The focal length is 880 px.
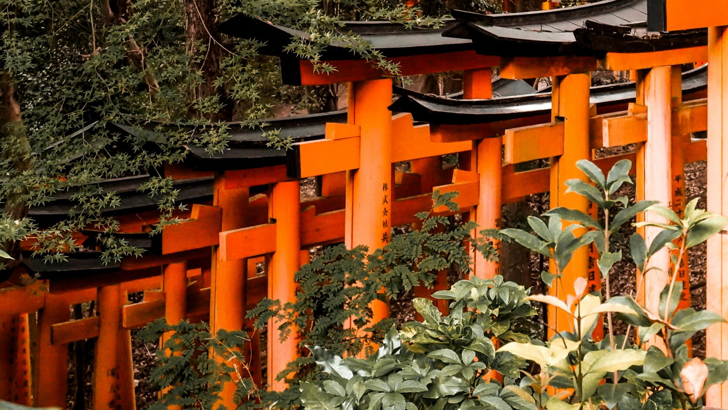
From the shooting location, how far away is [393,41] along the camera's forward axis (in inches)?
180

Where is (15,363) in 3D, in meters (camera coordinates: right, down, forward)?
(-2.52, 1.15, 6.56)

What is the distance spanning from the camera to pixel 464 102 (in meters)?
5.17

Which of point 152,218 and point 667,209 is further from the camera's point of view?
point 152,218

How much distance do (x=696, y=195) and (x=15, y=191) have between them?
9366mm

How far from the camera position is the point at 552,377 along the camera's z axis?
50.8 inches

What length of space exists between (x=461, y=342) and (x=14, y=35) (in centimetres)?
340

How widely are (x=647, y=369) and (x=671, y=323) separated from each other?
124 mm

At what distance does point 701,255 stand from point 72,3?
8436 mm

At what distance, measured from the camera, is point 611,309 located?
3.37 ft

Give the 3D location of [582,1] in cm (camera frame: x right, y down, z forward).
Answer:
(224, -208, 878)

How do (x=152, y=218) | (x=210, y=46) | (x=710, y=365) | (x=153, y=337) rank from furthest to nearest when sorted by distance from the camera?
(x=152, y=218), (x=210, y=46), (x=153, y=337), (x=710, y=365)

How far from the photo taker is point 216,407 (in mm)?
3680

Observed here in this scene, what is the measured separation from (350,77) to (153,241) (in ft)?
4.76

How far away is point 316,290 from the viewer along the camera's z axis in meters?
3.99

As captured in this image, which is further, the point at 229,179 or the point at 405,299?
the point at 405,299

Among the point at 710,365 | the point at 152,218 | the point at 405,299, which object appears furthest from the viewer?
the point at 405,299

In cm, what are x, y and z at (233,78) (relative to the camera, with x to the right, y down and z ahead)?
(-62, -60, 420)

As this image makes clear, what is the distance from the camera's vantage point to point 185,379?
3.79m

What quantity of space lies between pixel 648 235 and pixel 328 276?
316 centimetres

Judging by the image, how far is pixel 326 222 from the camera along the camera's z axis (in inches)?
206

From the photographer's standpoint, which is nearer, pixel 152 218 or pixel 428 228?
pixel 428 228

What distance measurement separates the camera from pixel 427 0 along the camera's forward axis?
7.51 meters
